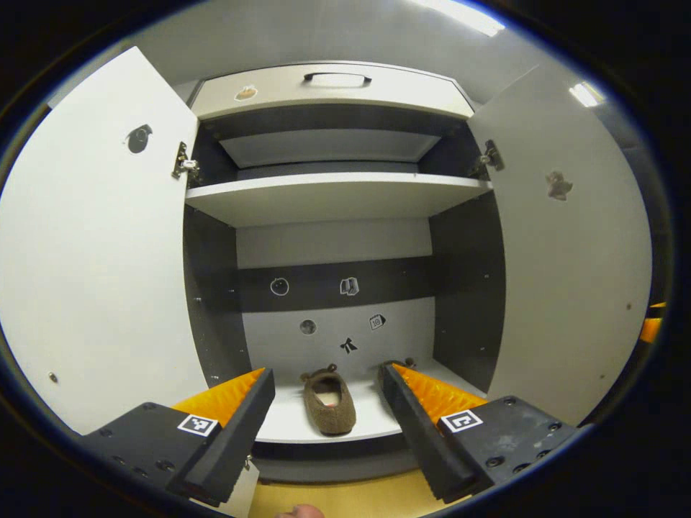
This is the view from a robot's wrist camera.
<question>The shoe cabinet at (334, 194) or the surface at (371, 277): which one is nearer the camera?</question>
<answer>The shoe cabinet at (334, 194) is closest.</answer>
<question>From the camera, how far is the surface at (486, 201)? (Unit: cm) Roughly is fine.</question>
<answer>Close to 34cm.</answer>
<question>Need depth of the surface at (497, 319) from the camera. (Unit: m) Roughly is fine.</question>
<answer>Around 0.32m.</answer>
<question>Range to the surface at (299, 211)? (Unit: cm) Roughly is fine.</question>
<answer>Depth: 44cm.</answer>
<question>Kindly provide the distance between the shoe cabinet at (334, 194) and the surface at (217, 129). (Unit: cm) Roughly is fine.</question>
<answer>Around 27cm, point to point.</answer>
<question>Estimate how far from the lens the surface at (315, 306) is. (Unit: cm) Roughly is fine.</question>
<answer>It's roughly 56cm from the lens.</answer>
